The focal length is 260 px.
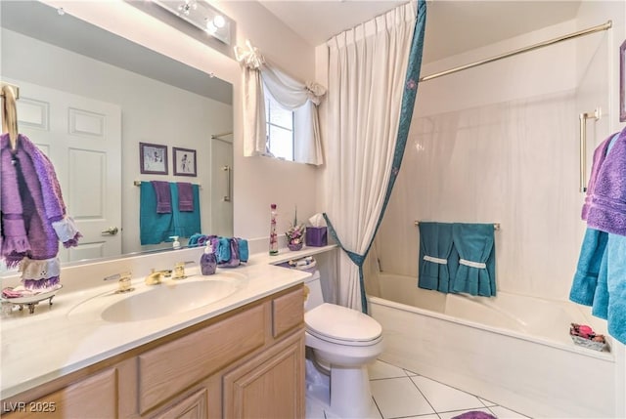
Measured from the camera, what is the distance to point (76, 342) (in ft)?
1.99

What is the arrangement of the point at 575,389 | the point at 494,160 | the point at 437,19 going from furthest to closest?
the point at 494,160
the point at 437,19
the point at 575,389

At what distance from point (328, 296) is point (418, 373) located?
2.66 ft

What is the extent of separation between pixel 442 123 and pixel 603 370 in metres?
1.94

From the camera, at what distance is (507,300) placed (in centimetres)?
206

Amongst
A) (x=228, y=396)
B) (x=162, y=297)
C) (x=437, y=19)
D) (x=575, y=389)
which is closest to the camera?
(x=228, y=396)

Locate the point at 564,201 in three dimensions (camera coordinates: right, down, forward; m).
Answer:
(1.86, -0.06, 1.92)

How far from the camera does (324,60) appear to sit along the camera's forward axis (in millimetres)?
2105

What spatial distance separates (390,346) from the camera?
1894 millimetres

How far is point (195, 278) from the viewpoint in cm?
115

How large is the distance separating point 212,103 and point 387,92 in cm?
111

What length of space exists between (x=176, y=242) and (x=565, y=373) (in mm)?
2151

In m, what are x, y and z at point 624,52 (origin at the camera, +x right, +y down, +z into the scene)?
(1.34, -0.68, 1.11)

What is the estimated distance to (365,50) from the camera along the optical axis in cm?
185

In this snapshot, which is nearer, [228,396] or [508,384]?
[228,396]

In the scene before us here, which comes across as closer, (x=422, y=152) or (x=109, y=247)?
(x=109, y=247)

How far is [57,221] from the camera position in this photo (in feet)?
2.38

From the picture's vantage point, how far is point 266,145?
1.68 metres

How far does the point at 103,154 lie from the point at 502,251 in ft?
8.85

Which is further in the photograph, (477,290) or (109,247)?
(477,290)

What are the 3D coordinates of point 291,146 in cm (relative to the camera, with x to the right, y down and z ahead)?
(-16, -48, 201)

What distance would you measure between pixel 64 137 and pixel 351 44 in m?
1.80

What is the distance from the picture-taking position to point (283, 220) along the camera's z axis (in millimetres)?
1890
